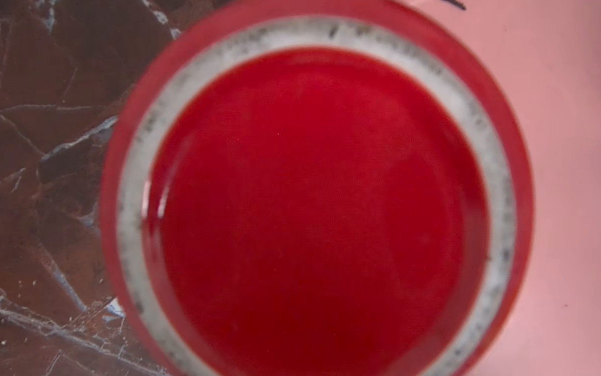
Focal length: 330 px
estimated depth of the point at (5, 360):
16.5 centimetres
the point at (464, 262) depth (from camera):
6.0 centimetres
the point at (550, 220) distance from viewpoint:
14.5 centimetres
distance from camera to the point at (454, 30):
13.4 centimetres
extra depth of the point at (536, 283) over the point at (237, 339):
8.6 centimetres
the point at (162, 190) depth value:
5.9 centimetres
